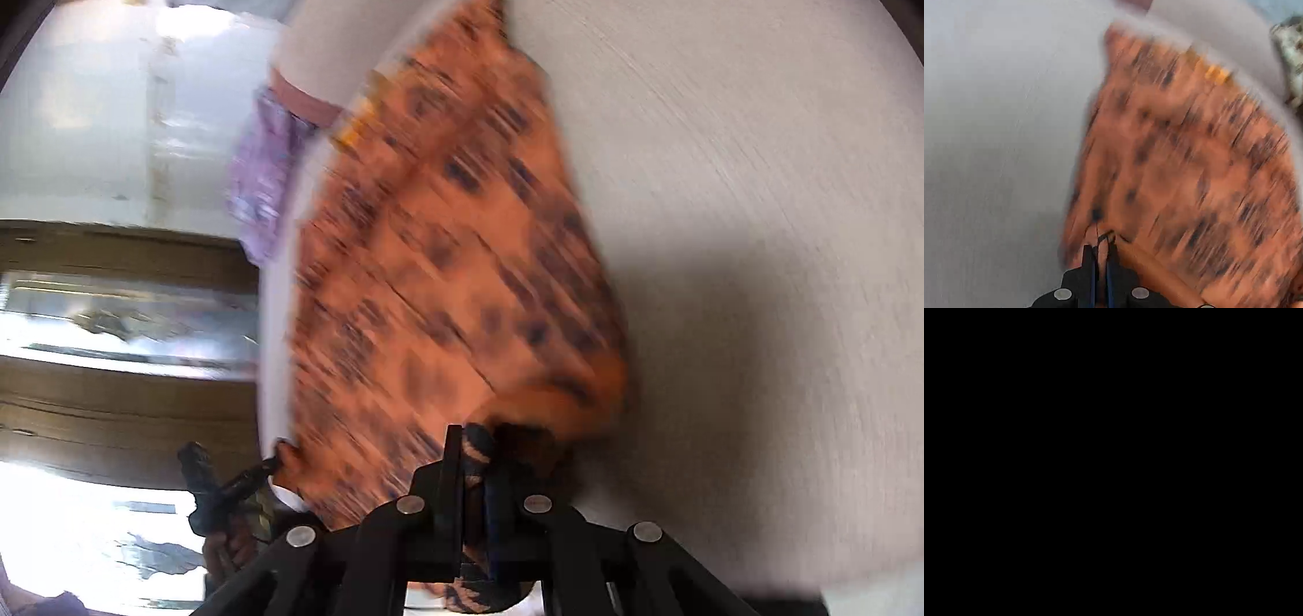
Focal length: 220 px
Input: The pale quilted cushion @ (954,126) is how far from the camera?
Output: 15.7cm
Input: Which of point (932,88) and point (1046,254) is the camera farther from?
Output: point (932,88)
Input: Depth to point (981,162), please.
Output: 15.2cm
